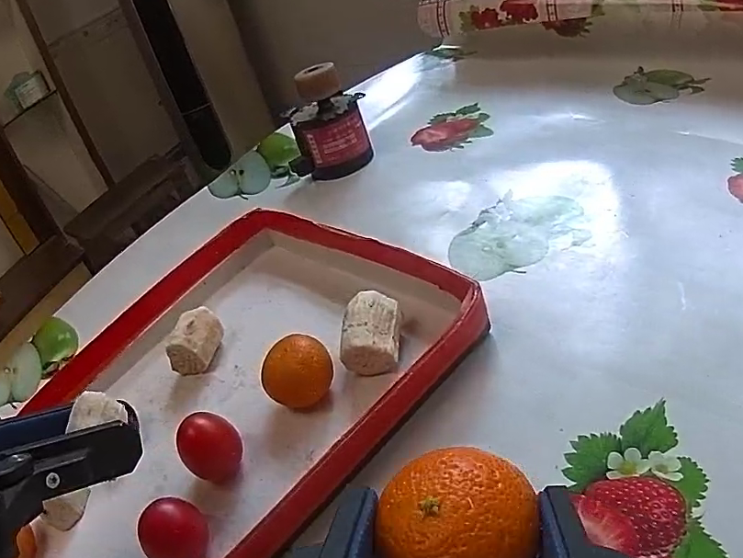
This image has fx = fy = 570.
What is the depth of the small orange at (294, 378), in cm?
27.0
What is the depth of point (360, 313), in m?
0.27
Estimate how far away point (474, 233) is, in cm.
34.2
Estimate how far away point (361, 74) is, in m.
1.74
